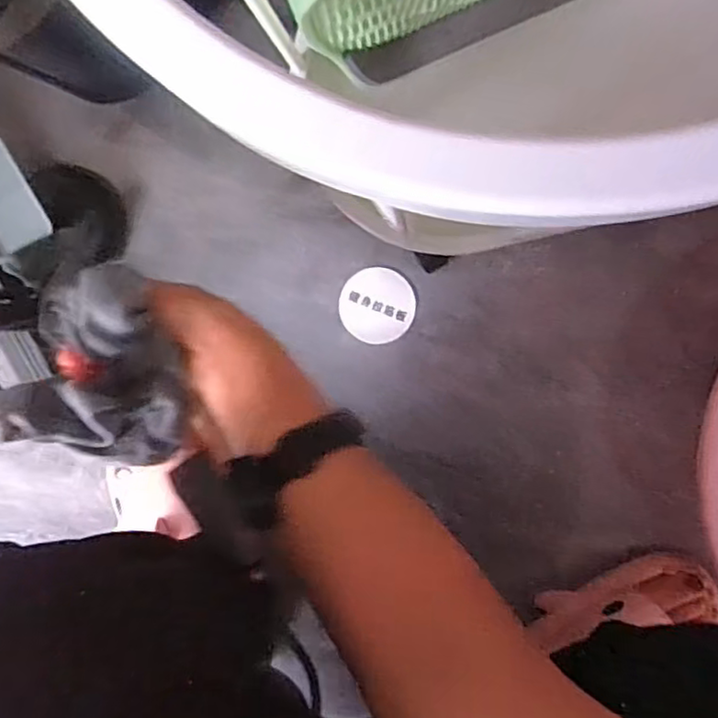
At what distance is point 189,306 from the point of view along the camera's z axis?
0.437 m

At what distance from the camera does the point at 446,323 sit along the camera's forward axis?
0.576 metres

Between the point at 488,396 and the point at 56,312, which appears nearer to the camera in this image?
the point at 56,312

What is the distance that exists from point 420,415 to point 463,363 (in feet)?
0.198

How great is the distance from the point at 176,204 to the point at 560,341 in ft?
1.185

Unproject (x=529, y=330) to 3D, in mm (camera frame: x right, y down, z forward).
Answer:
(147, -24, 568)

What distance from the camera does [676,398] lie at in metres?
0.570

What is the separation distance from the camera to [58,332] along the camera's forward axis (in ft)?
1.347

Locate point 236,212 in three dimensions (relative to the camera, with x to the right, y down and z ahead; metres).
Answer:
(-0.106, -0.126, 0.568)

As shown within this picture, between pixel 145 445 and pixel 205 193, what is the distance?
9.99 inches

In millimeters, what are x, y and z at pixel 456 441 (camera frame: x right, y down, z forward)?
(87, 73, 585)

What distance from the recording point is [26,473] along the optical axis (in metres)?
0.631

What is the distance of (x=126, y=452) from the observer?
1.384 ft

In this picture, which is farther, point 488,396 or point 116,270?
point 488,396

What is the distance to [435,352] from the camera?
0.583 meters

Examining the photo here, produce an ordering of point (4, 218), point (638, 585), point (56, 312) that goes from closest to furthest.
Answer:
point (56, 312) < point (4, 218) < point (638, 585)

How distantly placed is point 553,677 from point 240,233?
42.1cm

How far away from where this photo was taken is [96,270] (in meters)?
0.394

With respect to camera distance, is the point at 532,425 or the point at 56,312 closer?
the point at 56,312

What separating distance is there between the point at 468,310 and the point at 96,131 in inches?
14.48

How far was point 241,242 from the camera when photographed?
571mm

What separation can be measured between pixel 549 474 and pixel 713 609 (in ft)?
0.607

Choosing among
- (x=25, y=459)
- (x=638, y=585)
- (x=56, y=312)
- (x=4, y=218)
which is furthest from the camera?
(x=25, y=459)
